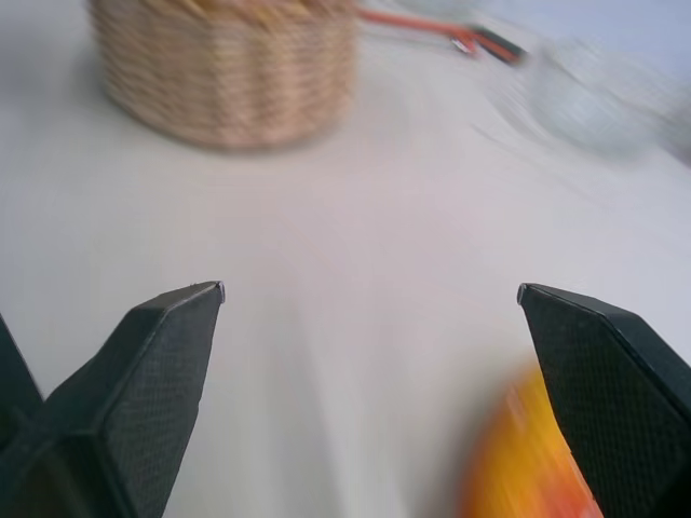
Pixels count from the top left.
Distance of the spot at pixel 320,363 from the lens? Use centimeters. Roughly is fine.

21 centimeters from the camera.

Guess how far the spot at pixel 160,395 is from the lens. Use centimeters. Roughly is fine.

It's about 7 centimeters away.

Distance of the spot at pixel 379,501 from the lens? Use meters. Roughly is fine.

Approximately 0.17 meters.

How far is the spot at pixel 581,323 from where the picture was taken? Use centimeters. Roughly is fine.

I'd say 8 centimeters.

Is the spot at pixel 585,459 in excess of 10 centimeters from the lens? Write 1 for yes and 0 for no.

0

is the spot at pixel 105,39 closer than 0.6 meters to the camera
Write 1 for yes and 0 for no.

1

